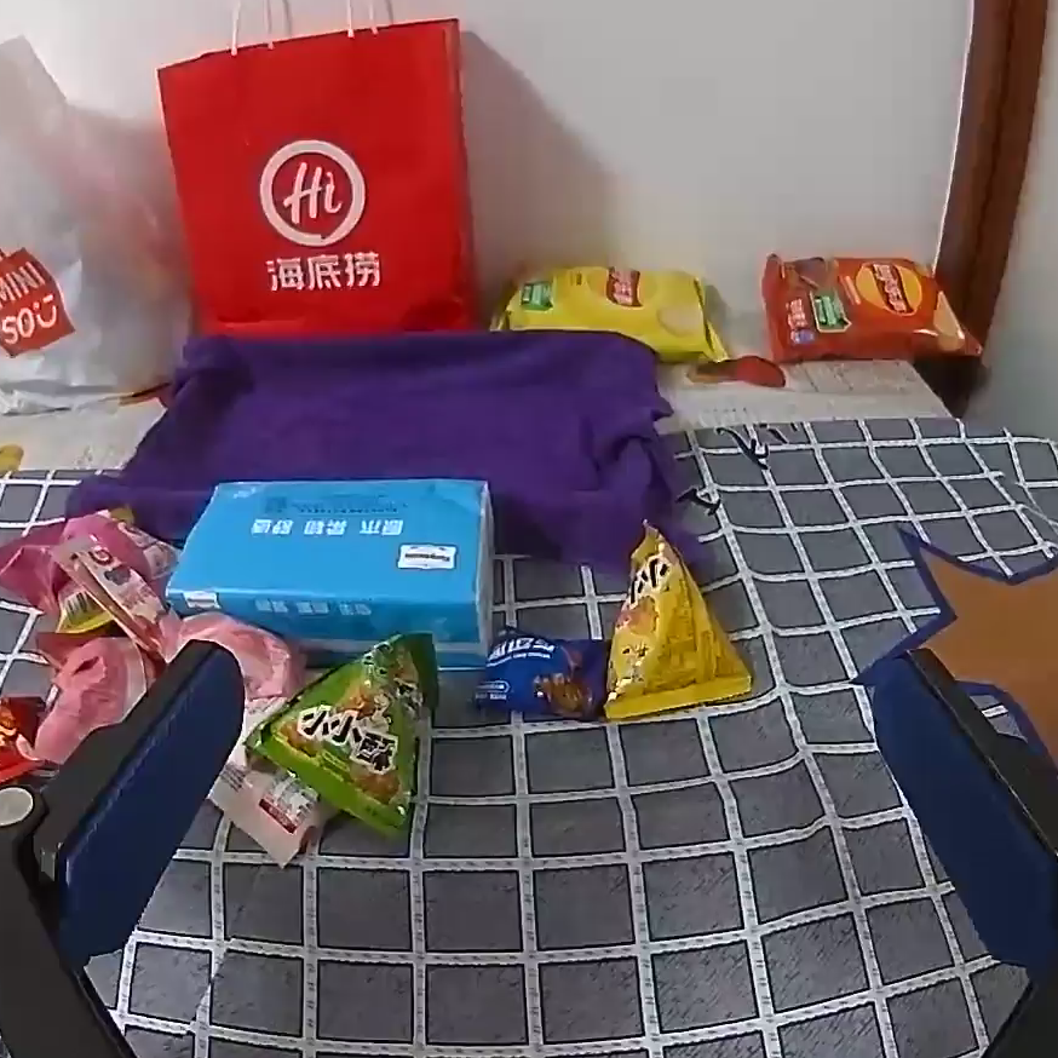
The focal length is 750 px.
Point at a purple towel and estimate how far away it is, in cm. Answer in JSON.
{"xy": [553, 418], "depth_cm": 52.8}
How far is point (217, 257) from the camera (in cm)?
54.9
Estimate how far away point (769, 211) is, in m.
0.652
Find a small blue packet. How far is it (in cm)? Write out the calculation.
Position in the image: (533, 674)
Endpoints: (484, 667), (603, 684)
Apparent size = √((603 − 484)² + (684 − 667)²) = 120 px
Actual size ≈ 5.6 cm
Distance from the camera = focal length × actual size ÷ apparent size = 750 × 5.6 ÷ 120 = 35.0 cm
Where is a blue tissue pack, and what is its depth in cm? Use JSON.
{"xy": [338, 565], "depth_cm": 33.3}
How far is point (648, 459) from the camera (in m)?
0.440
